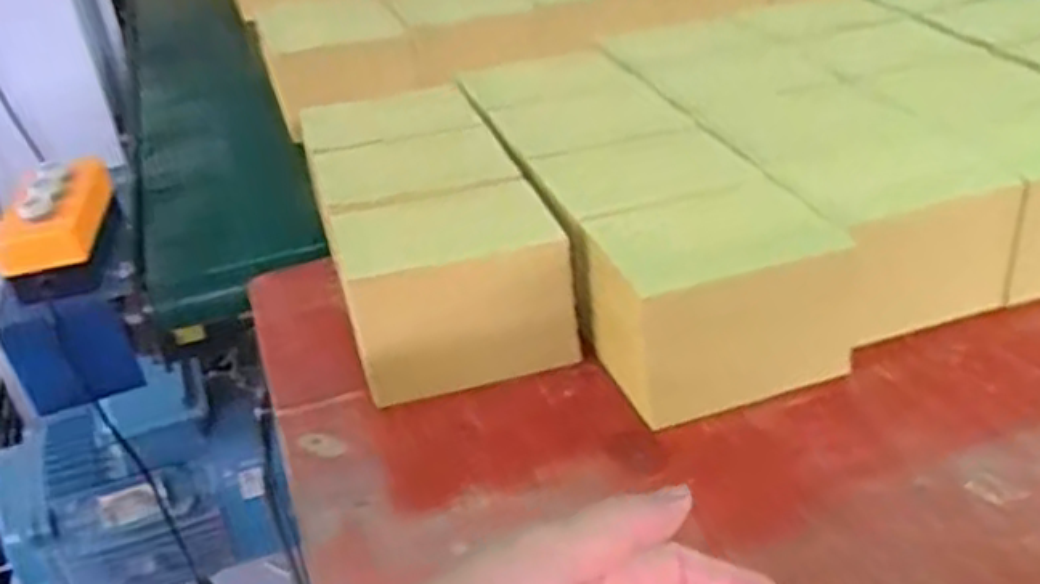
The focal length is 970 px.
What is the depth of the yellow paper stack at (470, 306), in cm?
76.3
